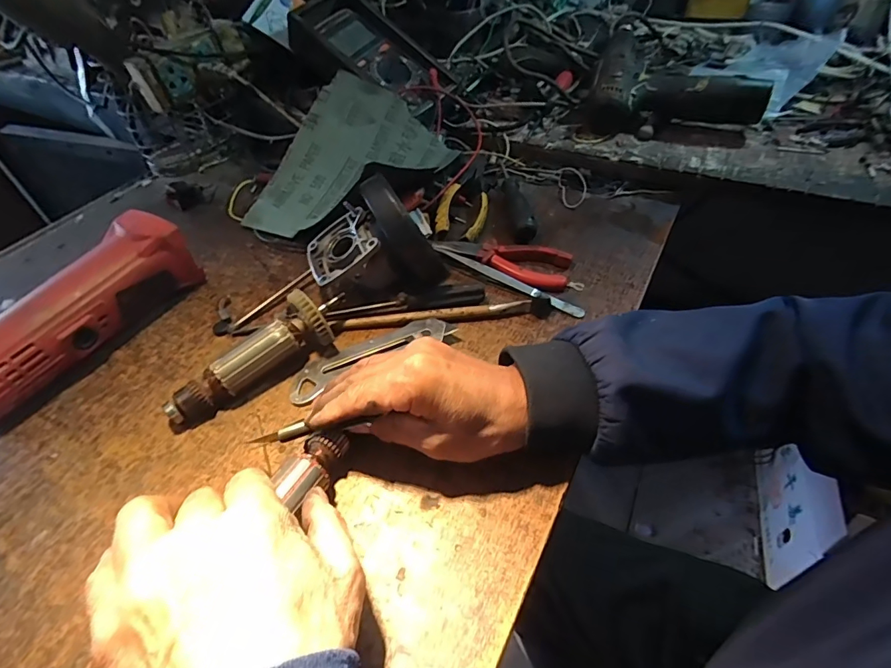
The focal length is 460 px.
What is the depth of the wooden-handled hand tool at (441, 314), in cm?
40.5
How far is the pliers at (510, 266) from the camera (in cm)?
45.4
